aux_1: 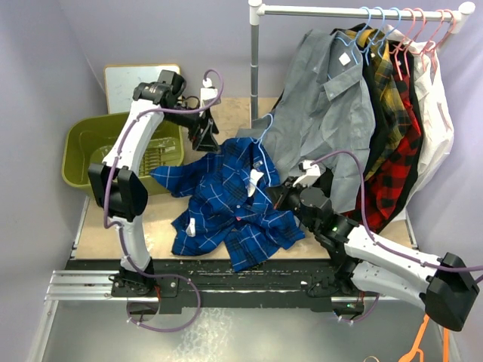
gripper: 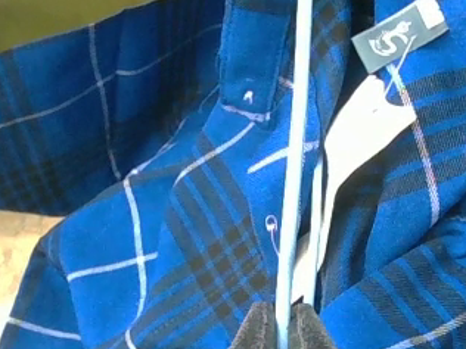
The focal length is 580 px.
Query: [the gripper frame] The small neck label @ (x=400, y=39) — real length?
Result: 3.3 centimetres
